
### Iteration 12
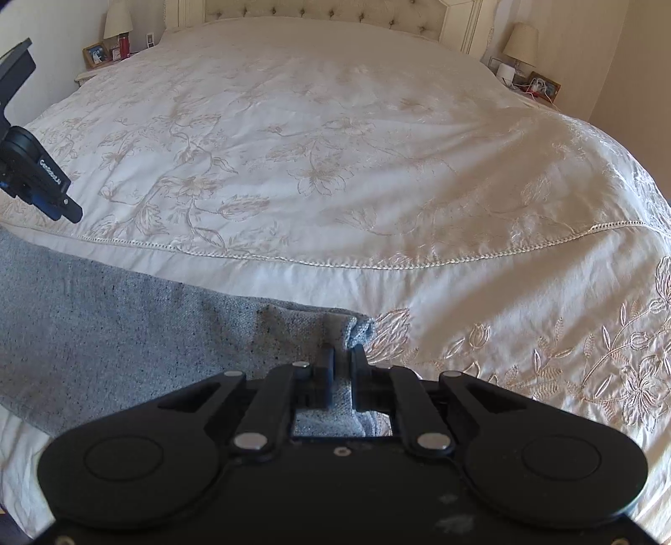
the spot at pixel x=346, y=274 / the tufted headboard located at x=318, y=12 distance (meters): 1.729
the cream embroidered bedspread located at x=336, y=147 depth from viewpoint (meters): 0.434
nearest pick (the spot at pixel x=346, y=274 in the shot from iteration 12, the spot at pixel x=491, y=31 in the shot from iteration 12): spot at pixel x=346, y=274 in the shot from iteration 12
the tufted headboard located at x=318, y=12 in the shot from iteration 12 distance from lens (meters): 1.248

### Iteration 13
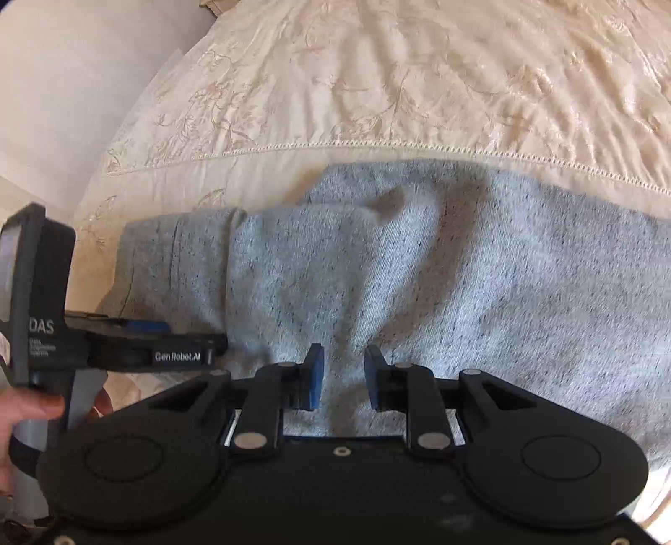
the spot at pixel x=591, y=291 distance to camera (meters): 0.162
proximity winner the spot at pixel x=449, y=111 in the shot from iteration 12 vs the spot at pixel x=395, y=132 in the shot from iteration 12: spot at pixel x=395, y=132 in the shot from iteration 12
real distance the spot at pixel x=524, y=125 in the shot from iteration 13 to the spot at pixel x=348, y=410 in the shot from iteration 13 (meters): 0.268
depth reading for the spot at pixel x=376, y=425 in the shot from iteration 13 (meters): 0.167
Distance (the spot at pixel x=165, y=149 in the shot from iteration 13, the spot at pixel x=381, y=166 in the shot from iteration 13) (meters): 0.363
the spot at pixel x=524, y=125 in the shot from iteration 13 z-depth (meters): 0.217
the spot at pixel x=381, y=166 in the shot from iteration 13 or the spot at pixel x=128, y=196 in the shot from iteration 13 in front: spot at pixel x=381, y=166 in the shot from iteration 13
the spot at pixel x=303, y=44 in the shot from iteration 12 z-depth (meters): 0.958
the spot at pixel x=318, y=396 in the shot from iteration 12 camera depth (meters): 0.094
